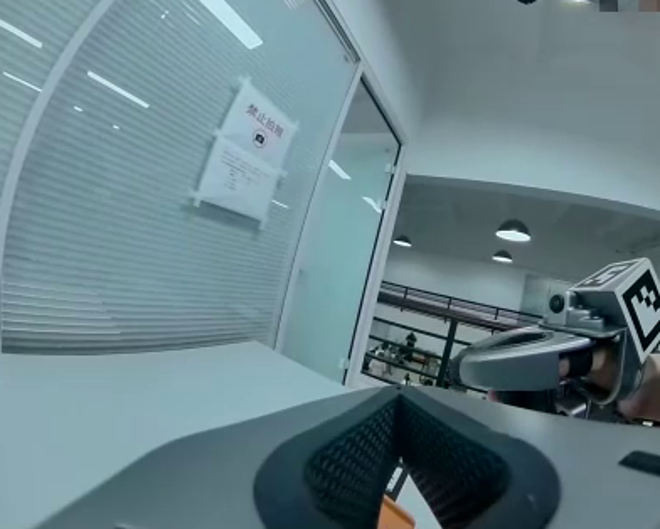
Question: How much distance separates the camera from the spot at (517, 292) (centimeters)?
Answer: 445.4 centimeters

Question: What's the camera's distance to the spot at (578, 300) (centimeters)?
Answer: 15.9 centimeters

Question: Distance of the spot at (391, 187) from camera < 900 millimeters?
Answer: no

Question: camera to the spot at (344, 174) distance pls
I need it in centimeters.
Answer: 158.8 centimeters

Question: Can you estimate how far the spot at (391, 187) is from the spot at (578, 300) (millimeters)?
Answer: 2083 millimeters

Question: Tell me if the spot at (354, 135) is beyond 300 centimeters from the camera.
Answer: no

